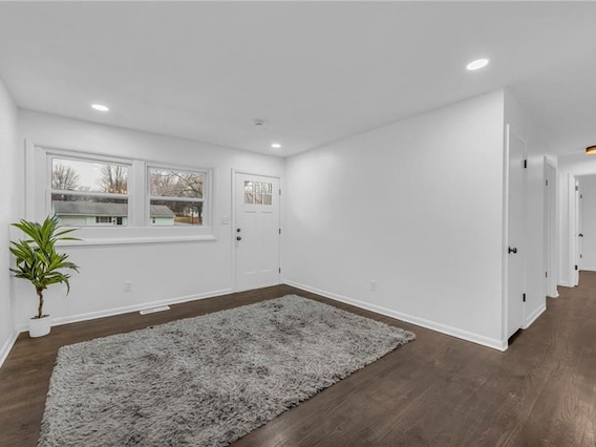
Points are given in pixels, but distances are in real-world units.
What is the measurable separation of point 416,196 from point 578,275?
5.29 metres

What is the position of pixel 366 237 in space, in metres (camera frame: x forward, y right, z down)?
(3.80, 0.96, 0.20)

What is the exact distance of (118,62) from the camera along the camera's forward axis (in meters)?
2.23

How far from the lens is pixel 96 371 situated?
7.36ft

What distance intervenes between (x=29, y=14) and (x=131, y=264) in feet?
9.23

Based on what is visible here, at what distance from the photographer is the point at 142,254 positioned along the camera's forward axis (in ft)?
12.7

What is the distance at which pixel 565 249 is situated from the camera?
4.93 metres

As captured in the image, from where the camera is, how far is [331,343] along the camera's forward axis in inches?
106

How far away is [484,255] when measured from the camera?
265cm

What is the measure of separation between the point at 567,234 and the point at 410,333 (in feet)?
14.2

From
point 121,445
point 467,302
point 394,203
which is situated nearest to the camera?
point 121,445

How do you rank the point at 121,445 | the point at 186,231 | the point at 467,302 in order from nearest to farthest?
the point at 121,445
the point at 467,302
the point at 186,231

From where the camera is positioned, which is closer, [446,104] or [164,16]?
[164,16]

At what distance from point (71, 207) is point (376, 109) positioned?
3832 millimetres

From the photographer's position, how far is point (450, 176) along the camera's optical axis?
2.89 meters

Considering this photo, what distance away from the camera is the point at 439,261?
2997 millimetres

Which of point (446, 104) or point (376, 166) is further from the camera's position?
point (376, 166)

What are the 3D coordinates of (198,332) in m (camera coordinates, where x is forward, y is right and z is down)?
(3.01, -1.05, 1.17)

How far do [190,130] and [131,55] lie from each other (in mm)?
1776

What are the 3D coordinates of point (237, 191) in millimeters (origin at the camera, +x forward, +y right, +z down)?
(4768, -1017, -547)

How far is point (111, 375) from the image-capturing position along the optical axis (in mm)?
2197

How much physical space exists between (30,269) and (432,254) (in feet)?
13.9

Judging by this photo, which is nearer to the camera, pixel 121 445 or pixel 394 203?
pixel 121 445
